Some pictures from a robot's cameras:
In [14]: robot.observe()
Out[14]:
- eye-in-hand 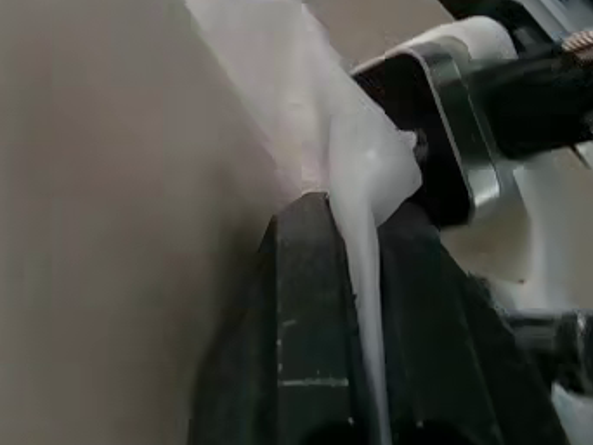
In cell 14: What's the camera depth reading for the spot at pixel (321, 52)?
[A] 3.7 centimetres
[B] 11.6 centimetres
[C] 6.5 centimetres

[B]

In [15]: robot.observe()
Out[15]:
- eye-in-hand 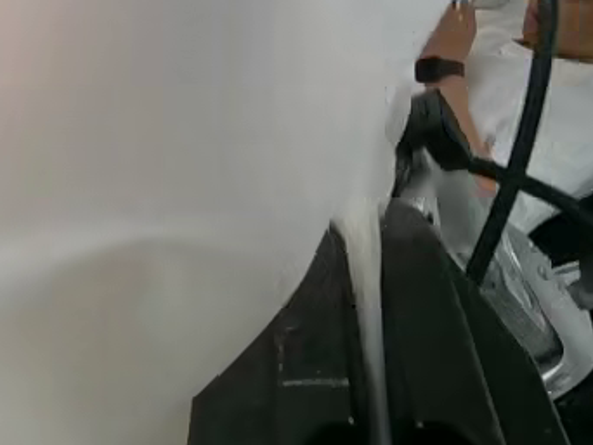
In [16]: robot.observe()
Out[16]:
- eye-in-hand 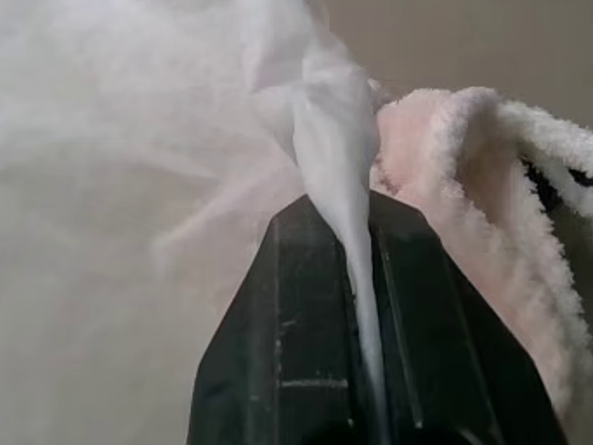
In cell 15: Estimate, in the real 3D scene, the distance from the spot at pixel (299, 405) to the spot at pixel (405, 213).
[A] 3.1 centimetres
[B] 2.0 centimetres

[A]

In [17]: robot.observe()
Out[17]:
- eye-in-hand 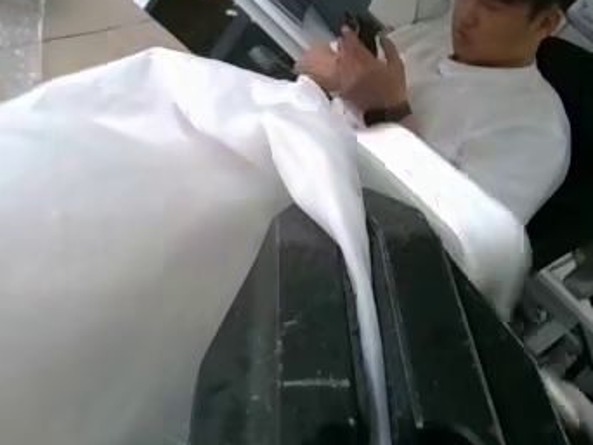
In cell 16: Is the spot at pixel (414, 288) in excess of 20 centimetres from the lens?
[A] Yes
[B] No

[B]

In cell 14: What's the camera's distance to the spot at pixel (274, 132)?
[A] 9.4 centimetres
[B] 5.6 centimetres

[A]

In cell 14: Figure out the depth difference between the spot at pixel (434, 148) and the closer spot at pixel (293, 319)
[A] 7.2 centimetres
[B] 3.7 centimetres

[A]

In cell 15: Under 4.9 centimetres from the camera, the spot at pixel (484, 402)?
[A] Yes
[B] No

[B]

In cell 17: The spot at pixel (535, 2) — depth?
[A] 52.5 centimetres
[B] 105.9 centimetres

[B]

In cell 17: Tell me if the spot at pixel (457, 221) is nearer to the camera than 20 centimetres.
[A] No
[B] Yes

[B]

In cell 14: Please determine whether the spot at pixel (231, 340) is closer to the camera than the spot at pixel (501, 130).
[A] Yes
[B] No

[A]

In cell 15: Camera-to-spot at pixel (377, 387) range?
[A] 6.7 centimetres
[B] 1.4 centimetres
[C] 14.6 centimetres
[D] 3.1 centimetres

[A]

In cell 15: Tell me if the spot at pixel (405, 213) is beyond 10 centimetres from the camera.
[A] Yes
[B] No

[B]

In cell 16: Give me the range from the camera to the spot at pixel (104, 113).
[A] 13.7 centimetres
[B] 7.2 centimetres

[A]

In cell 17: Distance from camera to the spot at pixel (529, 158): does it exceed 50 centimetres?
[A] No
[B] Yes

[B]

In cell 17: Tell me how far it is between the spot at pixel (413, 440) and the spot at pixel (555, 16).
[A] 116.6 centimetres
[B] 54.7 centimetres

[A]

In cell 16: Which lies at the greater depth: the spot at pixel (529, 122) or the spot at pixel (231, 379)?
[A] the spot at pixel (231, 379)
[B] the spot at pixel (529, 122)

[B]

